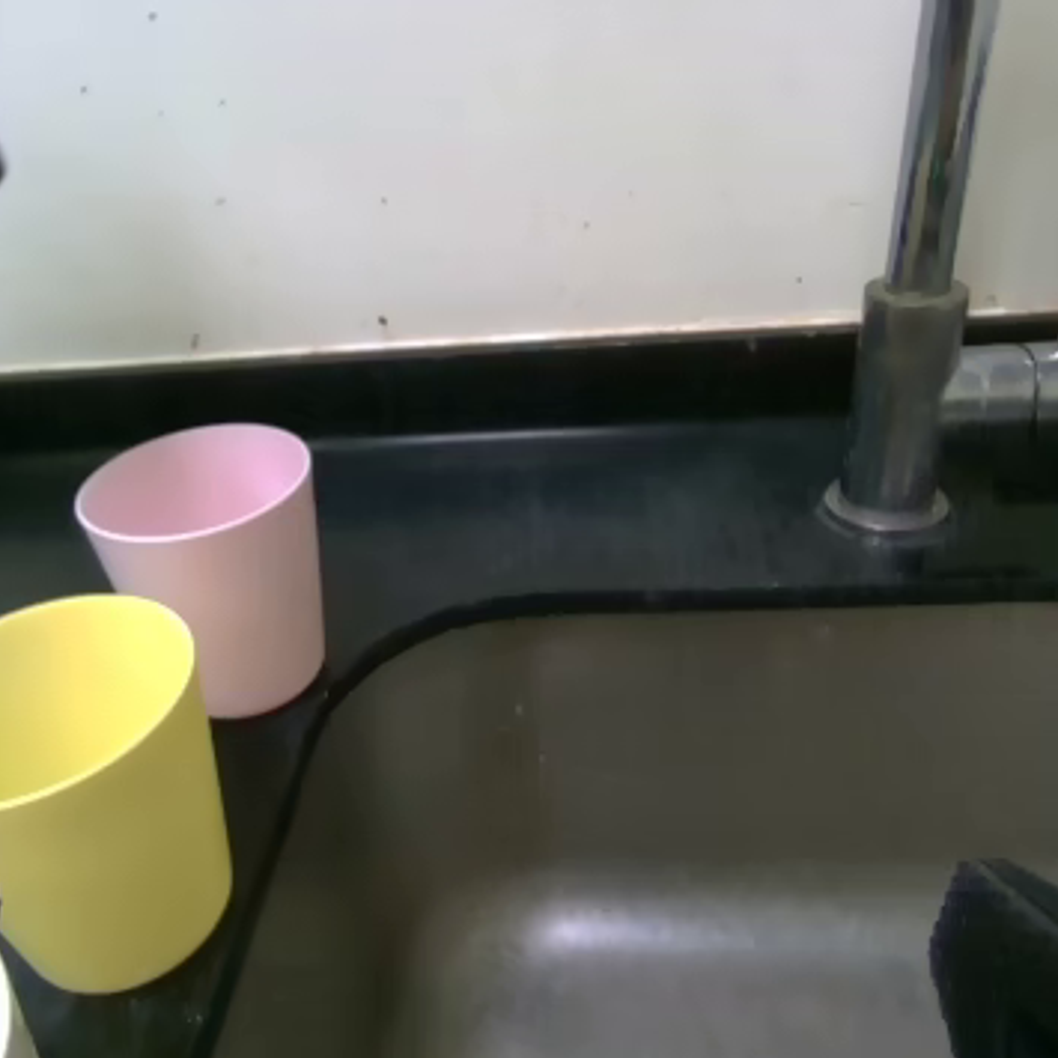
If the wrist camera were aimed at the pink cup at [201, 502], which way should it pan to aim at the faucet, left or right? right
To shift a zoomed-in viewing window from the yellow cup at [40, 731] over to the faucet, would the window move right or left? right
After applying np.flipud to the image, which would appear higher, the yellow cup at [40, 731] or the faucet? the yellow cup
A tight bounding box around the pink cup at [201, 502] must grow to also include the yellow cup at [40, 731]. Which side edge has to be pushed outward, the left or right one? left
